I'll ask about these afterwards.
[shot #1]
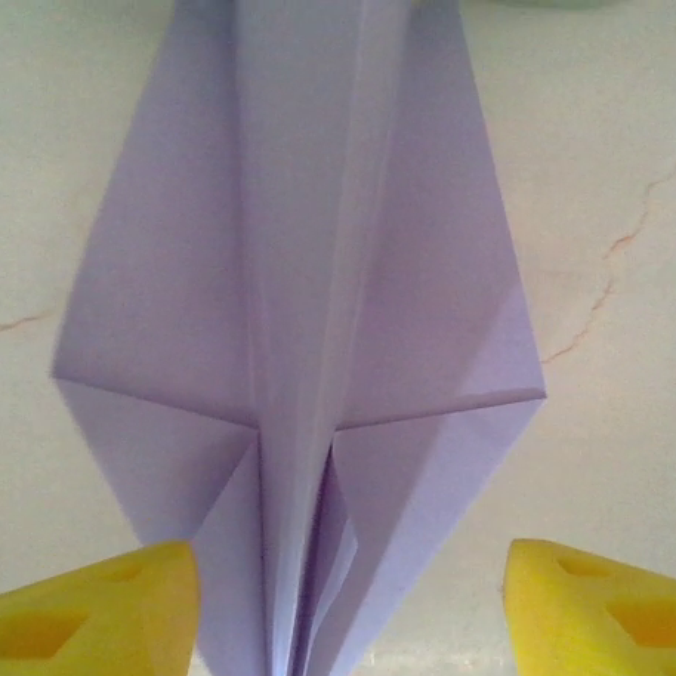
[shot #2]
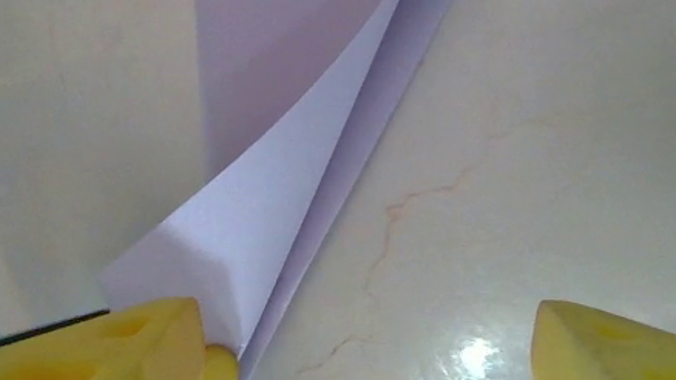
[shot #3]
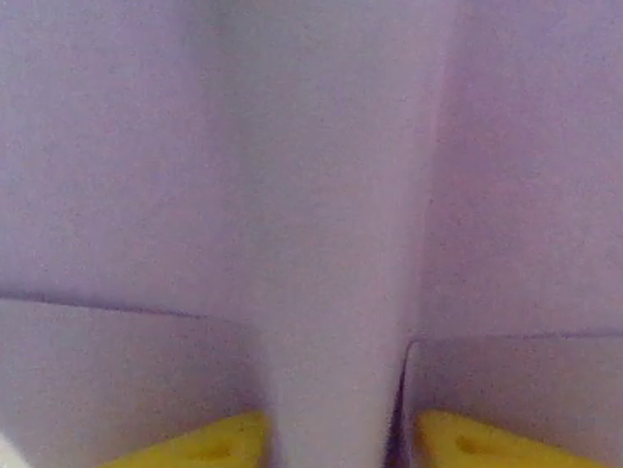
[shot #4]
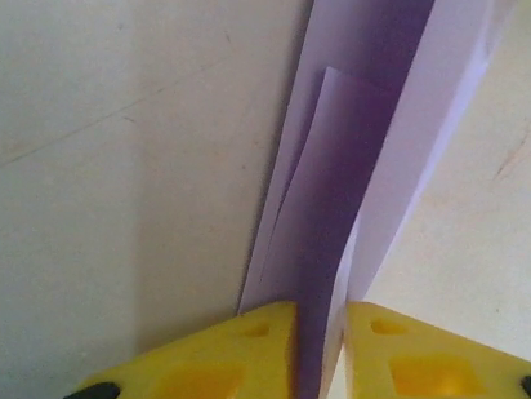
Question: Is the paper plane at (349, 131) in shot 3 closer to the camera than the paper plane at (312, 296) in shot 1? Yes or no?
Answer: yes

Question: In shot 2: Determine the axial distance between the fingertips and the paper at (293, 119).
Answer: 68 millimeters

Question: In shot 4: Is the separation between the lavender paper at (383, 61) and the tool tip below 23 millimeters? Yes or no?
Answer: no

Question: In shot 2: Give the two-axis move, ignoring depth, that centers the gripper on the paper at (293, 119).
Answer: left by 19 millimeters, then up by 1 millimeter

